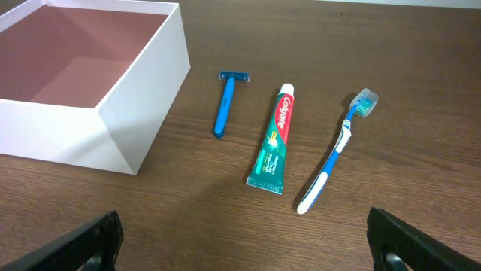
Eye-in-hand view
what sideways move puts the gripper in line with the blue razor at pixel (233, 76)? [cm] Tell me briefly. For the blue razor at pixel (233, 76): 0.9 cm left.
Of the toothbrush at pixel (364, 102) and the toothpaste tube at pixel (266, 176), which is nearer to your fingertips? Tell me briefly. Should be the toothpaste tube.
How far away does the blue razor at pixel (233, 76) sit from the point where this was shot? [cm] Tell me briefly. Roughly 34.0 cm from the viewpoint.
